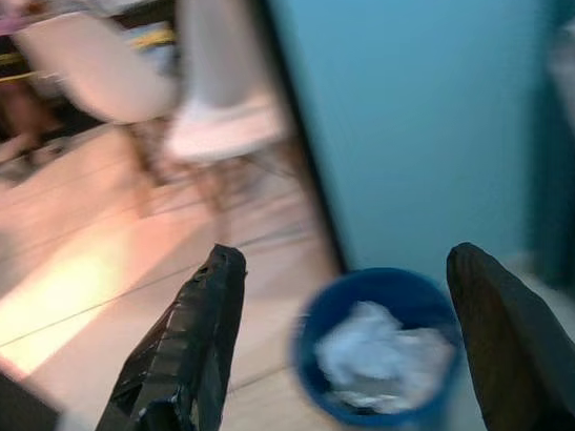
Question: Distance to pixel (263, 40) exceeds distance to pixel (483, 266) by how much? Answer in centimetres. No need to be exact. Digits only.
Answer: 51

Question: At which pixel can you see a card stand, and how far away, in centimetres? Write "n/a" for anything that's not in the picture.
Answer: n/a

Question: Any bin in view? (yes/no)
Answer: yes

